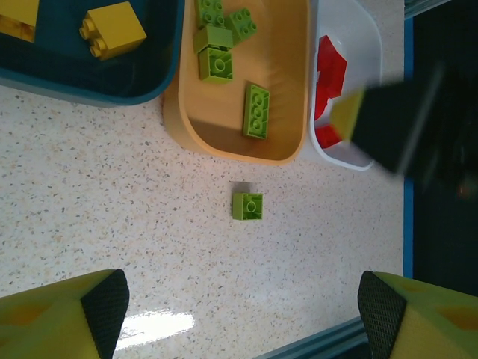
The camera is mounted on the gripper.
Query: What planar move lines the claw up with the yellow brick at (112, 28), no forward motion?
Result: 11.2 cm to the left, 7.6 cm up
Query: Is the dark teal bin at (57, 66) left or right of the gripper, and by how much?
Result: 15.9 cm to the left
Query: how far forward along the gripper's pointing direction is the yellow brick at (112, 28) relative to the finger tips
Result: approximately 20.5 cm
Query: What's the image-vertical offset of the dark teal bin from the gripper's line in the wrist camera?
Result: 4.7 cm up
Query: how far forward must the claw go to be level with the dark teal bin
Result: approximately 19.1 cm
